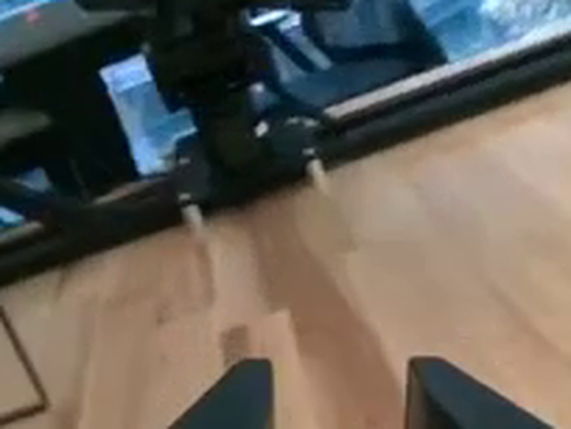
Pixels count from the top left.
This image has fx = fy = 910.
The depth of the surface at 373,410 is 42.9 cm.
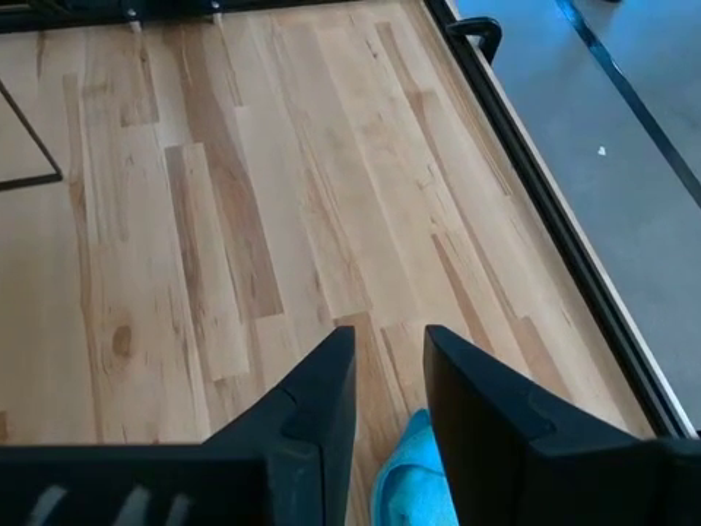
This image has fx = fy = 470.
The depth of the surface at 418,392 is 45.8 cm.
